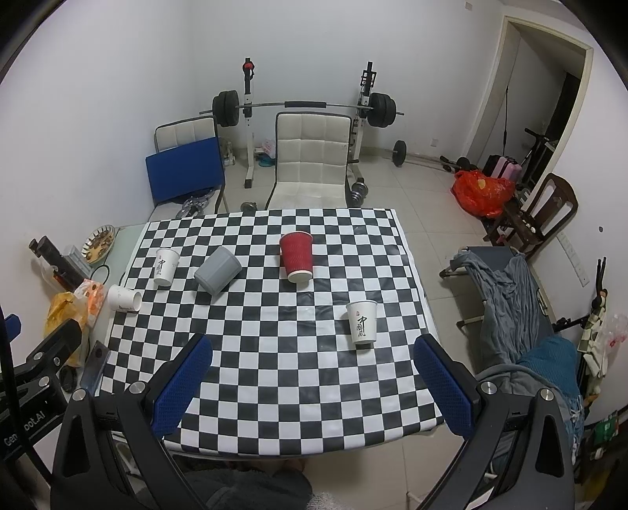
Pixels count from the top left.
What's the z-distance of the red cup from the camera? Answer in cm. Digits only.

59.3

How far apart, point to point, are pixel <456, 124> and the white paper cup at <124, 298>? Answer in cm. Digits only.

325.6

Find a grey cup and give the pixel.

<217, 270>

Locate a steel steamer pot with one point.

not visible

